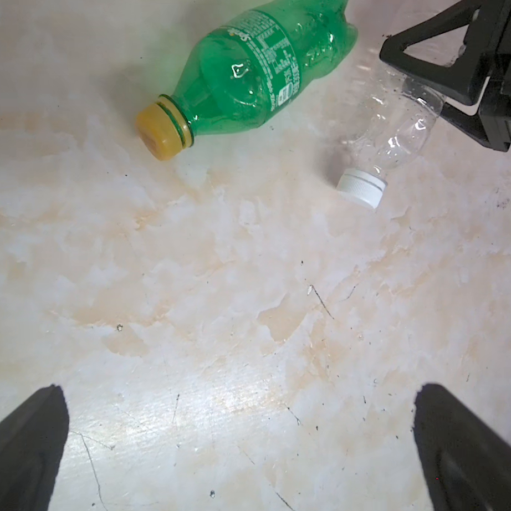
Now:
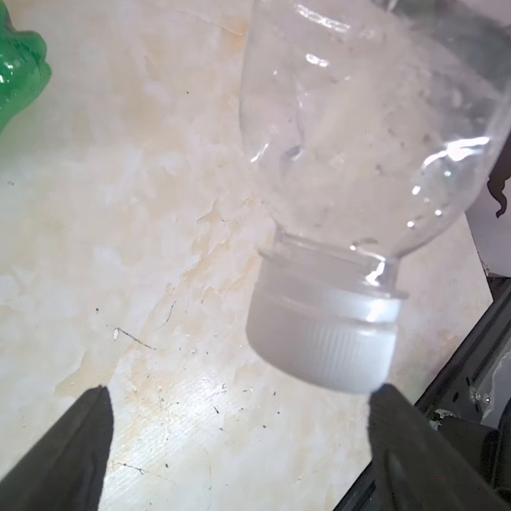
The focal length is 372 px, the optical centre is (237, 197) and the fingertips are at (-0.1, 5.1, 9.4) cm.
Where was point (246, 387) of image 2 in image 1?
[392, 391]
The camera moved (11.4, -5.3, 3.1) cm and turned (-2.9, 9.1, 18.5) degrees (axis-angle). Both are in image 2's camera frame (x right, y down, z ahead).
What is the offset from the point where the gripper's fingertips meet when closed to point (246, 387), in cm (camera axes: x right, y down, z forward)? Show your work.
Same point in image 1: (392, 391)
Lens distortion: small
With the camera's turn undone = (392, 391) rotated by (2.9, -9.1, -18.5) degrees = (370, 312)
Disparity in x = 370 - 246 = 124 px
Pixels from centre = 370 - 237 = 133 px
Depth = (focal length * move right - pixels from centre * move ahead) / disparity = (372 * 11.4 - 133 * 3.1) / 124 = (4240.8 - 412.3) / 124 = 3828.5 / 124 = 30.9 cm
Right of the camera ~ 0.8 cm
Down from the camera ~ 14.7 cm
From the fingertips = (right, down, depth) - fingertips = (0.8, 14.7, 30.9) - (-0.1, 5.1, 9.4) = (0.9, 9.6, 21.5) cm
Between the fingers? no
